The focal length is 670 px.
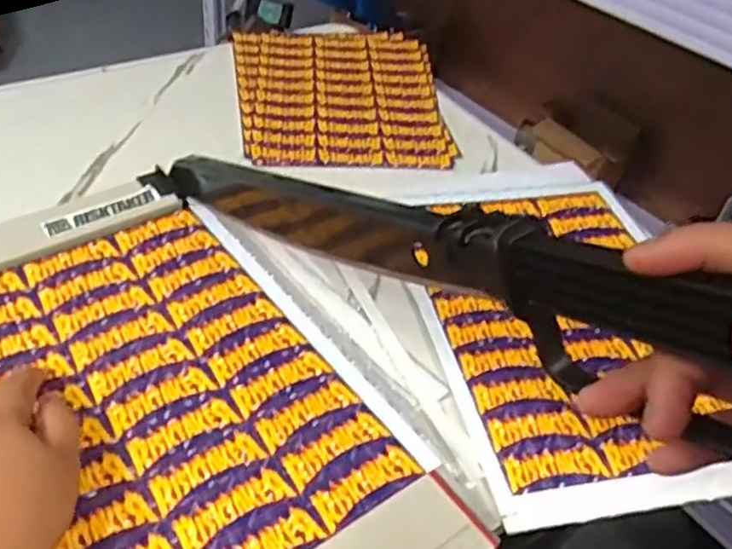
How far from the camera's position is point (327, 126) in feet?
2.122

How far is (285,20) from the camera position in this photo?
52.34 inches

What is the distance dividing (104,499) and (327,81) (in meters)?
0.505

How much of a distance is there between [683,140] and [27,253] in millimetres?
1013

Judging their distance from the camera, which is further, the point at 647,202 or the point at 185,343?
the point at 647,202

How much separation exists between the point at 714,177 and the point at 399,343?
0.861 meters

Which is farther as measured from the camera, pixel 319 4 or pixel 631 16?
pixel 319 4

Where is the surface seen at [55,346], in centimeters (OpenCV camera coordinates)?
(-18.3, 4.2, 38.6)

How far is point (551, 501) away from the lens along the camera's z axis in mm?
382

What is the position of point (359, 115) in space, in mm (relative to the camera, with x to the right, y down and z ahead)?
(-7, -157, 666)

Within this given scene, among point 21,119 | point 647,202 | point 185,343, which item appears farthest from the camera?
point 647,202

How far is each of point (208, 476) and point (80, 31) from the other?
1.774 m

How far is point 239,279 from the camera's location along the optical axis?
0.442m

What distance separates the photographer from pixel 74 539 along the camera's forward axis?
1.013 feet

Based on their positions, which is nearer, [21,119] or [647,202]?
[21,119]

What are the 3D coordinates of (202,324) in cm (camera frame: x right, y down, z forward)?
(-10.1, 3.1, 41.2)

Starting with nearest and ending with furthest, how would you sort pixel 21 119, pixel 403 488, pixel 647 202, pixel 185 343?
pixel 403 488, pixel 185 343, pixel 21 119, pixel 647 202

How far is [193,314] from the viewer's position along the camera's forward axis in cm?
41.7

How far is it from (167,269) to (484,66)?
111.8 cm

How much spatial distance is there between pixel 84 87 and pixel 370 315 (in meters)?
0.391

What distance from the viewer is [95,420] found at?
1.161 feet

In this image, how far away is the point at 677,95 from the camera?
3.460 feet

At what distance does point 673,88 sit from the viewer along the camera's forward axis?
1.050m
